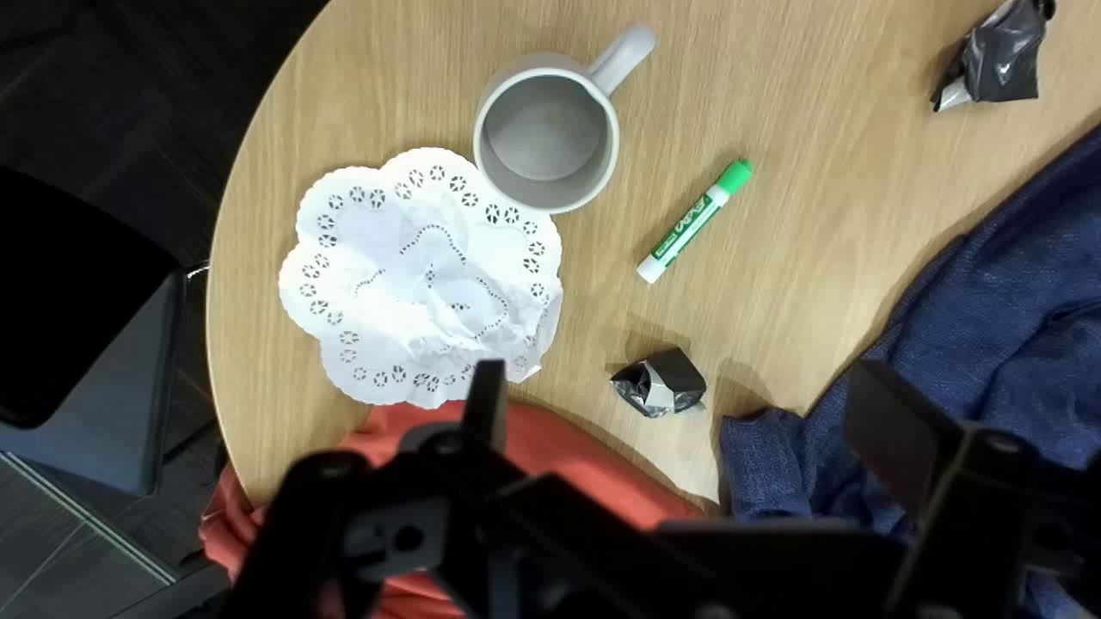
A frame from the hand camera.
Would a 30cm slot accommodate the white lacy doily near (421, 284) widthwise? yes
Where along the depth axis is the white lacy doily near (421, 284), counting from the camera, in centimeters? I'd estimate 50.7cm.
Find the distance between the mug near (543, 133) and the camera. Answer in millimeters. Its depth is about 465mm.
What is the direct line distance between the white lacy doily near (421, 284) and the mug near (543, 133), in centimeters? ~15.4cm
